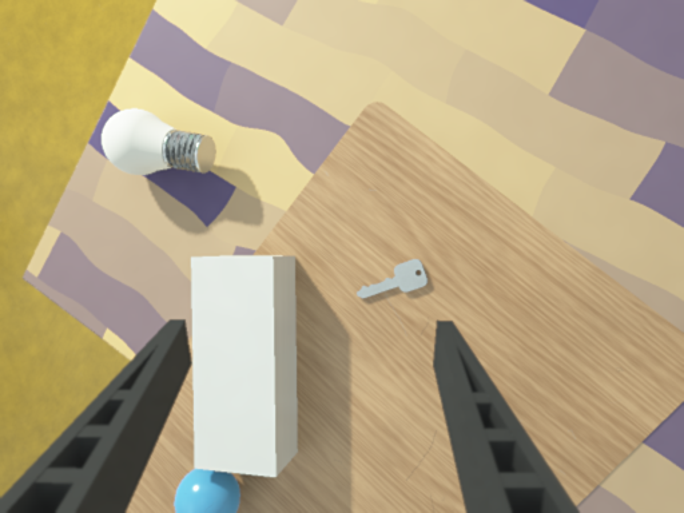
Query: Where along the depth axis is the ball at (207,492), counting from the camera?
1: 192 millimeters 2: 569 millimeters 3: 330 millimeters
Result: 3
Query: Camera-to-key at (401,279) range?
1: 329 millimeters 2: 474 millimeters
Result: 1
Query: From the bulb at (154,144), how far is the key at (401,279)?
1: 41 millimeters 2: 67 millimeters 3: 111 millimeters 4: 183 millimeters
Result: 4
